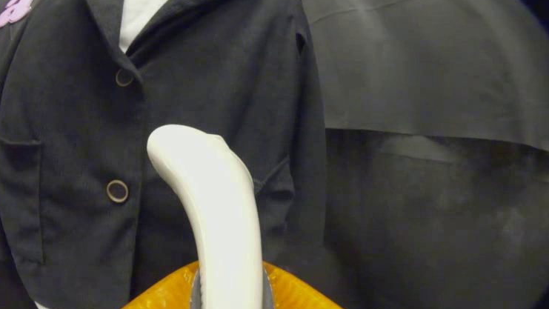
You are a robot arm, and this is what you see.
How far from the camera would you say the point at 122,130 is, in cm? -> 18 cm
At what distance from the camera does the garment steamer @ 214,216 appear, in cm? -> 12 cm
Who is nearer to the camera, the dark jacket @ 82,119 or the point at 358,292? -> The dark jacket @ 82,119
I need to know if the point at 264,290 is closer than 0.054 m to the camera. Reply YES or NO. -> NO
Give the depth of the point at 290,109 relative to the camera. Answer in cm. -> 26 cm
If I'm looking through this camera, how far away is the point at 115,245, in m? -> 0.18 m
